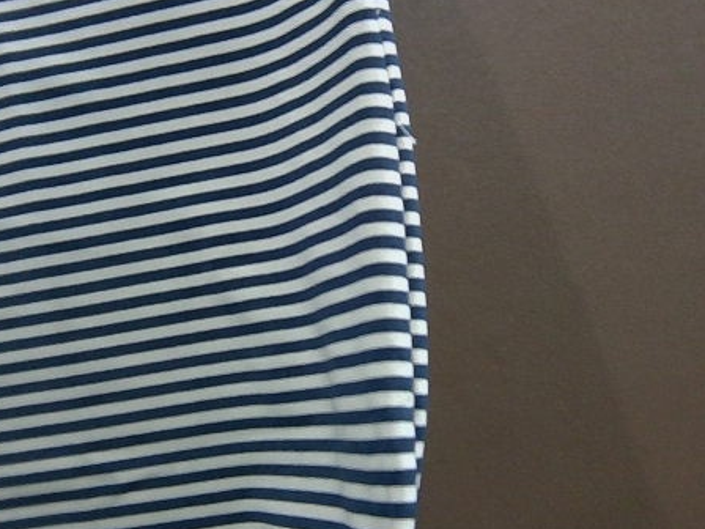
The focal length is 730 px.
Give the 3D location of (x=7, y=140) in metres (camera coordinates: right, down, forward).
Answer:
(-0.097, -0.035, 0.201)

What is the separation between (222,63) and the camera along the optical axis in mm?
199

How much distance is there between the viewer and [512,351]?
199 millimetres

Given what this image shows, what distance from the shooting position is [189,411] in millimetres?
193

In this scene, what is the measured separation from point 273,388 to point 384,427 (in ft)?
0.118

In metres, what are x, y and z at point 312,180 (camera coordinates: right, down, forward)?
(-0.010, -0.022, 0.188)

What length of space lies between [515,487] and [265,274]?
0.088m

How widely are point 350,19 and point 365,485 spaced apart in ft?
0.373

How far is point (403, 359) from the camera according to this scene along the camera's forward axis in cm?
16.8

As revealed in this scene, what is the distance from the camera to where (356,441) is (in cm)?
17.3

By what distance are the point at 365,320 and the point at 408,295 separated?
0.012 m

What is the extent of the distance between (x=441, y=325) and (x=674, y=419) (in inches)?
2.57

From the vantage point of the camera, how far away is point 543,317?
0.651 feet

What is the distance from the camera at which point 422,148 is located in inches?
7.94

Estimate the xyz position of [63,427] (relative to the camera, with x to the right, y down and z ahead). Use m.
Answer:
(-0.078, 0.044, 0.196)

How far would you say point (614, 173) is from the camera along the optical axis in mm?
198

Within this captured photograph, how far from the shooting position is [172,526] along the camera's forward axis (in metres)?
0.191

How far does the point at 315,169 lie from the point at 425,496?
3.65 inches
